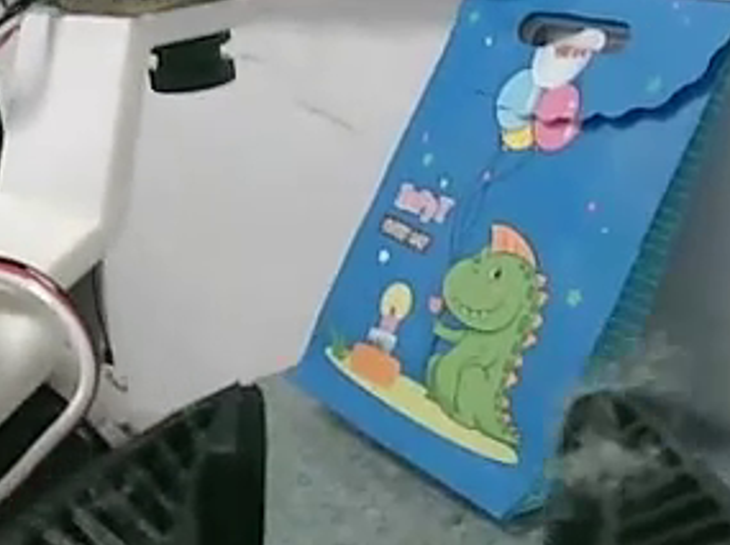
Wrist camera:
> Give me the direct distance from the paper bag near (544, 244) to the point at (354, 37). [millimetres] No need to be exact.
293 mm.
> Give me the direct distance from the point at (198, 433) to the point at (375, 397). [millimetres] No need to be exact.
500 mm.
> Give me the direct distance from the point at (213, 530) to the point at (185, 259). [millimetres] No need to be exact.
1010 mm.
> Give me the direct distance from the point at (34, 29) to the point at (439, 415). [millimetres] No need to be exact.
424 mm.
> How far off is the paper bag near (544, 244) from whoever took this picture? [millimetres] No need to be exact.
563 mm.
